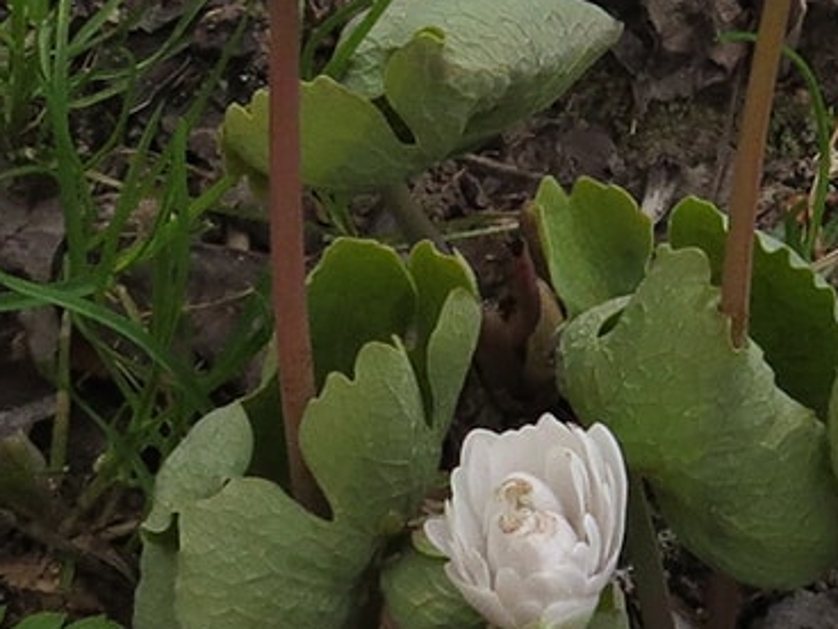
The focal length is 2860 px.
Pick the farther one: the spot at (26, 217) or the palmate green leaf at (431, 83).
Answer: spot at (26, 217)
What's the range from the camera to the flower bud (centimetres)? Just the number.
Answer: 26.6
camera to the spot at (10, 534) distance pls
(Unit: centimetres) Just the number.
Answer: 33.5
